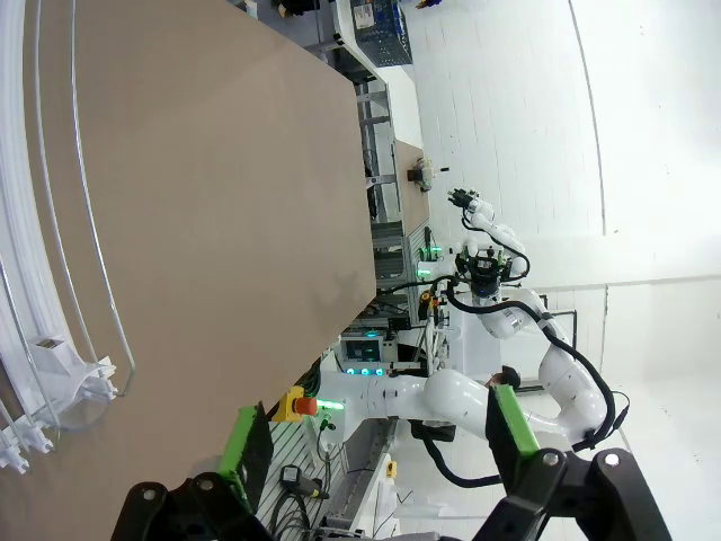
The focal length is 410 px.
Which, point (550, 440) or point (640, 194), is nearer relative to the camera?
point (550, 440)

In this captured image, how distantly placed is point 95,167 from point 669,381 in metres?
5.495

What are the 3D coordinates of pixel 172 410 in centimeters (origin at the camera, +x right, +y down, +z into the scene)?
(-20.2, 12.2, 37.4)

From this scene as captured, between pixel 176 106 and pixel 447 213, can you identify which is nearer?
pixel 176 106

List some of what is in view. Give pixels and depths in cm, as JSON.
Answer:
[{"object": "white rails", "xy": [39, 259], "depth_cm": 23.3}]

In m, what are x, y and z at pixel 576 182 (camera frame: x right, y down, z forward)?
(2.299, -1.217, 4.018)

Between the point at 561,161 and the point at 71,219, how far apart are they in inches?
183.37

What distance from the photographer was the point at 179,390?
0.387 meters

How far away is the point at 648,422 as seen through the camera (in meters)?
3.424

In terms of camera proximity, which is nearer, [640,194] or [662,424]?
[662,424]

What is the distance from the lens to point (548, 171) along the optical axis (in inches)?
161.26

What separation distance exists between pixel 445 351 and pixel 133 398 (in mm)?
2793

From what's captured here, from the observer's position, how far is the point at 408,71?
14.233ft

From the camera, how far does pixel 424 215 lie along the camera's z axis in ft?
10.815

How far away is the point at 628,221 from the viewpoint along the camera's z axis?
12.806 ft

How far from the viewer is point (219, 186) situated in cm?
46.9

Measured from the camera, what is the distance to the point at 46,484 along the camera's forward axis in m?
0.215

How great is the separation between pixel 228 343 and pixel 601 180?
459.8 centimetres
